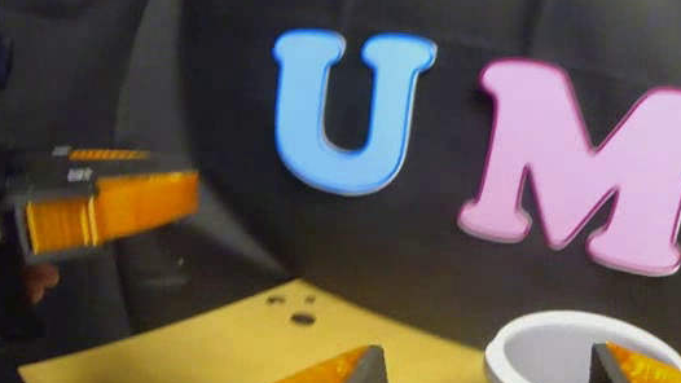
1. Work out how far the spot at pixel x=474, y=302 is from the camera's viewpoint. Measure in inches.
23.6 in.
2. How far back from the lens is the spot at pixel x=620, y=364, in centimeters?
10.4 cm.
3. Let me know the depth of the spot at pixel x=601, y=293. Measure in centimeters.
46.4 cm.
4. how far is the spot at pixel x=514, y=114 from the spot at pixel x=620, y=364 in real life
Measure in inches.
17.0 in.
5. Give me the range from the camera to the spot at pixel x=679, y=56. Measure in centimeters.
33.0 cm.
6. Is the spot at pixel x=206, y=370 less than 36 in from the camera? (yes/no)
Yes.
